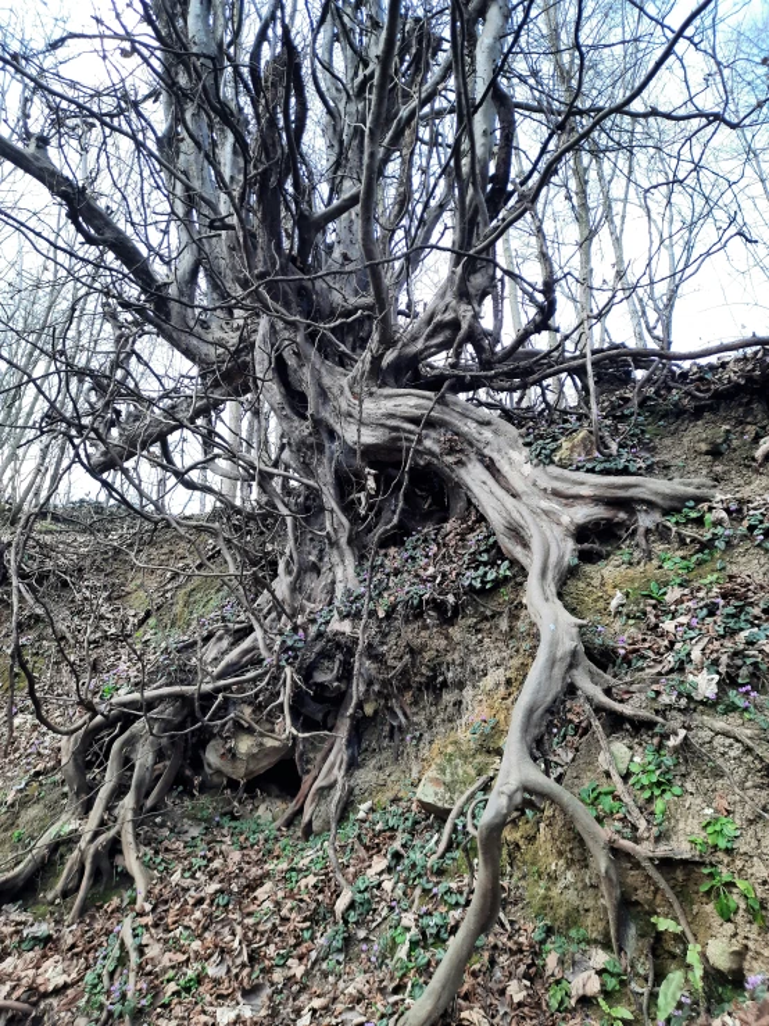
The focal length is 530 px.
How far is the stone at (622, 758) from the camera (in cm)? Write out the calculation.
Edge pixels: (610, 740), (624, 776)
Real span: about 18.0 cm
Span in the image = sqrt((624 - 610)^2 + (776 - 740)^2) = 39 px
Distance = focal length * real span / span in the image = 530 * 18.0 / 39 = 244.6 cm
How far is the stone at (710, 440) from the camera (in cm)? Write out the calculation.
Edge pixels: (697, 442), (729, 442)
Real span: about 25.3 cm
Span in the image = 729 - 697 = 32 px
Distance = focal length * real span / span in the image = 530 * 25.3 / 32 = 419.0 cm
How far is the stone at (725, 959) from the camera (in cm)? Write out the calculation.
Edge pixels: (730, 939), (730, 979)
Real span: about 13.7 cm
Span in the image = 979 - 939 = 40 px
Distance = focal length * real span / span in the image = 530 * 13.7 / 40 = 181.5 cm
